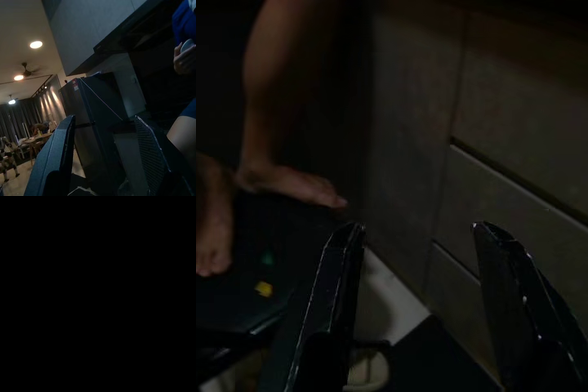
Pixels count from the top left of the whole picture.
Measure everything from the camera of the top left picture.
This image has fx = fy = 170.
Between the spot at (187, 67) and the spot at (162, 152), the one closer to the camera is the spot at (162, 152).
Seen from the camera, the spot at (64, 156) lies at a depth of 7.2 centimeters.
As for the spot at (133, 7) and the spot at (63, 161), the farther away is the spot at (133, 7).
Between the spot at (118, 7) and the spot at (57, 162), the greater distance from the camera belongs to the spot at (118, 7).
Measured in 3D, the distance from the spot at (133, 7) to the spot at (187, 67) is 60.8 centimeters.
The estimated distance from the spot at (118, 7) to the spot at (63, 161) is 131.6 centimeters.
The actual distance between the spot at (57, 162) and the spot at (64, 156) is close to 0.4 centimeters.
